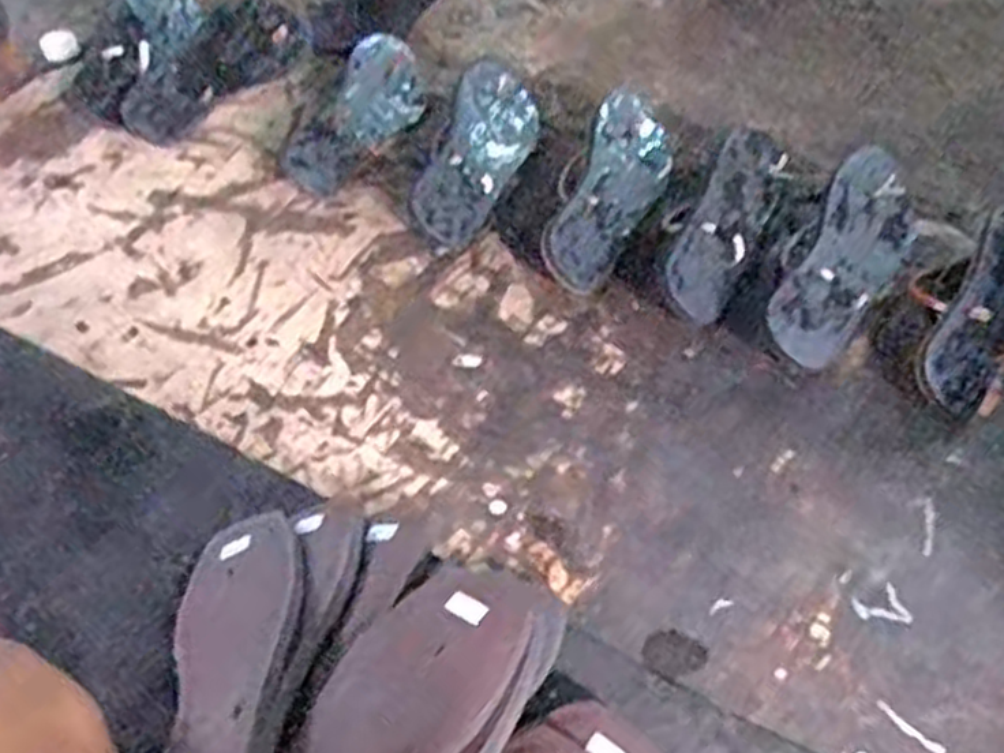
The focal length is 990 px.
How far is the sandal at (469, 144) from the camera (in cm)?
97.4
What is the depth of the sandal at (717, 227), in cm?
89.4
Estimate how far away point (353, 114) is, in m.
1.010
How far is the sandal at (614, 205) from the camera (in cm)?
92.4
